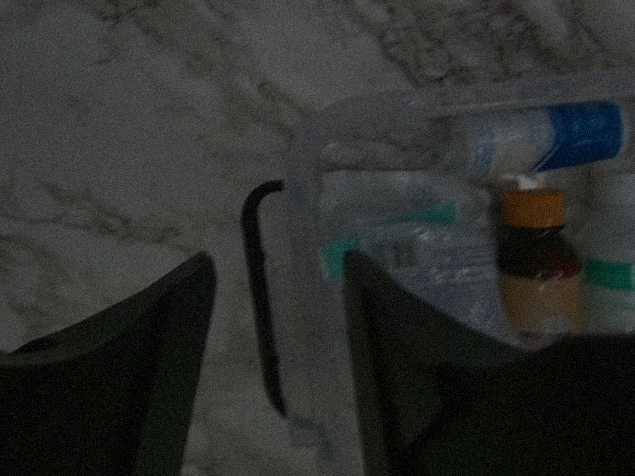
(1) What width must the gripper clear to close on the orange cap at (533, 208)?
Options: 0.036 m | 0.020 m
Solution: 0.020 m
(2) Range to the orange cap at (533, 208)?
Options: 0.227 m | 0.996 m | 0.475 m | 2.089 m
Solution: 0.227 m
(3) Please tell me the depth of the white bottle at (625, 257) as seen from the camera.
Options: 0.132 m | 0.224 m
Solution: 0.224 m
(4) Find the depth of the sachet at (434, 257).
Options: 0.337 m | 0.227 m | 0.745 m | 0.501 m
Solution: 0.227 m
